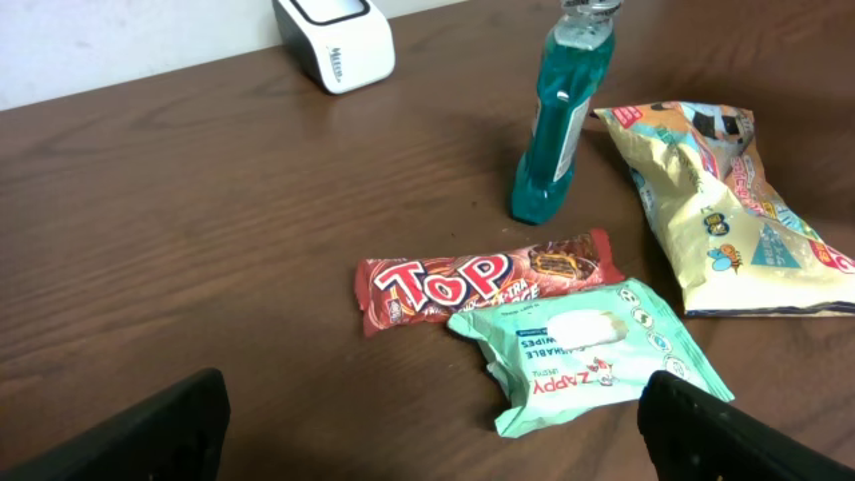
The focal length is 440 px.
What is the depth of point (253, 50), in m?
0.520
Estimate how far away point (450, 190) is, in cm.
35.1
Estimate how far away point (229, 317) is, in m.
0.268
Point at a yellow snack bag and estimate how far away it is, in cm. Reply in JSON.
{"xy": [755, 265], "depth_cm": 24.5}
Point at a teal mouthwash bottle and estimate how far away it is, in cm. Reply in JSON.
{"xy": [580, 39], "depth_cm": 23.5}
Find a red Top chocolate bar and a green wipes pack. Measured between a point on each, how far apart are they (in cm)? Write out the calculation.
Red Top chocolate bar: at (410, 291), depth ≈ 25.8 cm
Green wipes pack: at (577, 346), depth ≈ 21.9 cm
Offset in the image plane ≈ 8.9 cm
Depth offset = 25.8 - 21.9 = 3.9 cm
Total distance = √(offset in the image plane² + depth offset²) = √(8.9² + 3.9²) = 9.7 cm
